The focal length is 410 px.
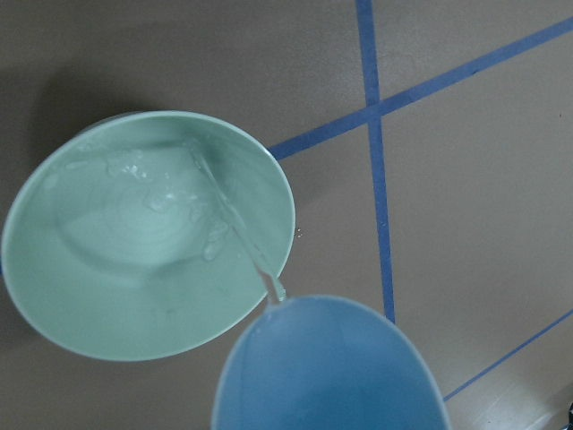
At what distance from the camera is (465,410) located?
528 millimetres

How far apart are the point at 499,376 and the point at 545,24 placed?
1.410 ft

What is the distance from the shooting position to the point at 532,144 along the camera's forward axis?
1.104 ft

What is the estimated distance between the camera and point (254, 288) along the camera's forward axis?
0.214 m

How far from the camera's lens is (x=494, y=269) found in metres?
0.399

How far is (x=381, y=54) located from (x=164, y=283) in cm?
17.5

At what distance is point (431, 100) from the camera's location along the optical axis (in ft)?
0.871

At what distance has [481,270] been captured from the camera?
38.9 centimetres

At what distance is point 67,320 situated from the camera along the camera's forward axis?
18.1cm

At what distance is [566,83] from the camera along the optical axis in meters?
0.322

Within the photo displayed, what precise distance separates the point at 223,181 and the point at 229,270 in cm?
4.8

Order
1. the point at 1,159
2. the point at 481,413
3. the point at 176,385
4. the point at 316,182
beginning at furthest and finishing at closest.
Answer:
the point at 481,413 → the point at 176,385 → the point at 316,182 → the point at 1,159

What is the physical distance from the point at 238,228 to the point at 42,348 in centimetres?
12.2

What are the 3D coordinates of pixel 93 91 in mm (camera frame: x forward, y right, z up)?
(176, -82, 52)

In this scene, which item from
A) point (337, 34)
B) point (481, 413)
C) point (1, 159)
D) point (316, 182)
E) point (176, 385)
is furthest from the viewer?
point (481, 413)

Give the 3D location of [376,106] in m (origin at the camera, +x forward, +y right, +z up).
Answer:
(0.248, 0.054, 0.064)

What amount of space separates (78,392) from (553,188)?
0.417m

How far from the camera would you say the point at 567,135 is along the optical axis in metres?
0.354

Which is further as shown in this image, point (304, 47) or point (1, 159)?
point (304, 47)

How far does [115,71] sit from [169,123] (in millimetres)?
31

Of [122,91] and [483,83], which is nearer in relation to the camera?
[122,91]

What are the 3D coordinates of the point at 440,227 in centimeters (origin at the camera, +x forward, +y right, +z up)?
(33.0, 12.3, -1.1)

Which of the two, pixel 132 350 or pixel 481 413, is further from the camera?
pixel 481 413
